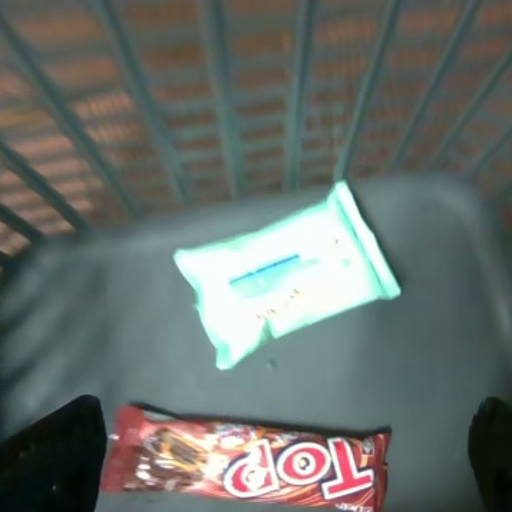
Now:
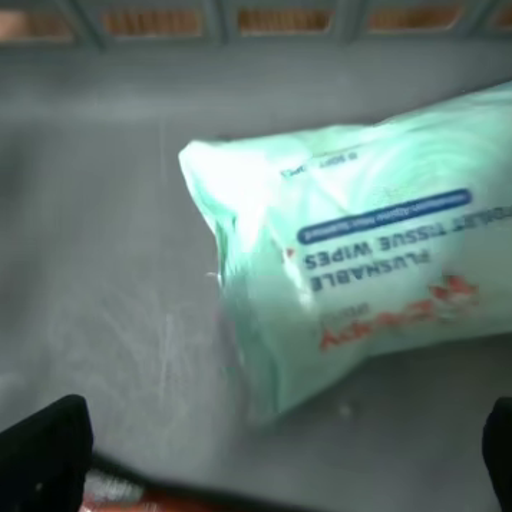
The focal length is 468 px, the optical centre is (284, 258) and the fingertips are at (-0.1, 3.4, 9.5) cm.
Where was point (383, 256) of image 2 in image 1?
[265, 285]
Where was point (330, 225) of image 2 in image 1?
[240, 275]
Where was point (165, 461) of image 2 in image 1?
[182, 403]
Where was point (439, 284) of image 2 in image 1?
[291, 294]
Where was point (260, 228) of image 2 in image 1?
[212, 281]
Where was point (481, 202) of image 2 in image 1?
[303, 257]
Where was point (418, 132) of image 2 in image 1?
[274, 231]
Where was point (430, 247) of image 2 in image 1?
[285, 279]
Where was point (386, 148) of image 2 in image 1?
[261, 240]
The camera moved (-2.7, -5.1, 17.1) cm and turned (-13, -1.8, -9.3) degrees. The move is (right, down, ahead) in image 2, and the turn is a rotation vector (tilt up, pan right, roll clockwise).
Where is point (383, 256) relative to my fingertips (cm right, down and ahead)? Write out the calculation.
Match in image 1: (265, 285)
Lens distortion: small
Without the rotation = (265, 285) rotated by (13, 1.8, 9.3) degrees = (284, 176)
Disparity in x = 284 - 383 = -99 px
Pixels from centre = 284 - 284 = 0 px
Depth = (focal length · move right - pixels from centre · move ahead) / disparity = (468 · (-2.7) - 0 · 17.1) / (-99) = (-1263.6 - 0) / (-99) = -1263.6 / (-99) = 12.8 cm
Right of the camera = (x - centre x) · depth / focal length = (383 - 284) · 12.8 / 468 = 2.7 cm
Down from the camera = (y - centre y) · depth / focal length = (256 - 258) · 12.8 / 468 = -0.1 cm
Offset = (right, down, depth) - fingertips = (2.7, -0.1, 12.8) - (-0.1, 3.4, 9.5) = (2.8, -3.5, 3.3) cm
Would closing now pinch that exact spot? no
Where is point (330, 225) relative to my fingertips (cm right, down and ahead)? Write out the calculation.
Match in image 1: (240, 275)
Lens distortion: small
Without the rotation = (240, 275) rotated by (13, 1.8, 9.3) degrees = (261, 162)
Disparity in x = 261 - 330 = -69 px
Pixels from centre = 261 - 284 = -23 px
Depth = (focal length · move right - pixels from centre · move ahead) / disparity = (468 · (-2.7) - (-23) · 17.1) / (-69) = (-1263.6 - (-393.3)) / (-69) = -870.3 / (-69) = 12.6 cm
Right of the camera = (x - centre x) · depth / focal length = (330 - 284) · 12.6 / 468 = 1.2 cm
Down from the camera = (y - centre y) · depth / focal length = (225 - 258) · 12.6 / 468 = -0.9 cm
Offset = (right, down, depth) - fingertips = (1.2, -0.9, 12.6) - (-0.1, 3.4, 9.5) = (1.3, -4.3, 3.1) cm
Would closing now pinch that exact spot? no
